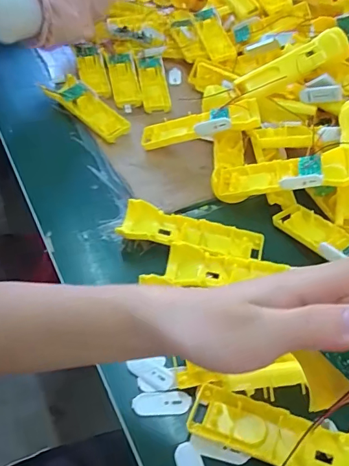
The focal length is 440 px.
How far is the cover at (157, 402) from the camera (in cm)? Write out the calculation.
Endpoints: (131, 405), (192, 402)
True size ≈ 5.4 cm
Size in the image = √((192 − 131)² + (405 − 402)²) = 61 px
Depth = focal length × true size ÷ size in the image = 440 × 5.4 ÷ 61 = 39.0 cm
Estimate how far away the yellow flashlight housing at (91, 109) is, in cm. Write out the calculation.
Endpoints: (43, 86), (114, 142)
True size ≈ 13.5 cm
Size in the image = √((114 − 43)² + (142 − 86)²) = 90 px
Depth = focal length × true size ÷ size in the image = 440 × 13.5 ÷ 90 = 66.0 cm
